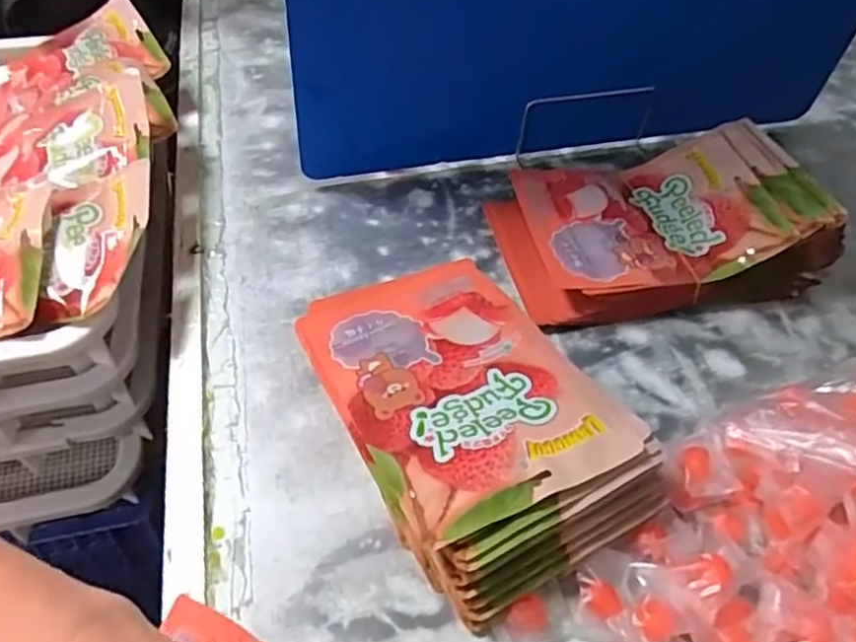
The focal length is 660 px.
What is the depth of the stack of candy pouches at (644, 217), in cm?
60.9
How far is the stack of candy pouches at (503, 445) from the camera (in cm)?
47.8
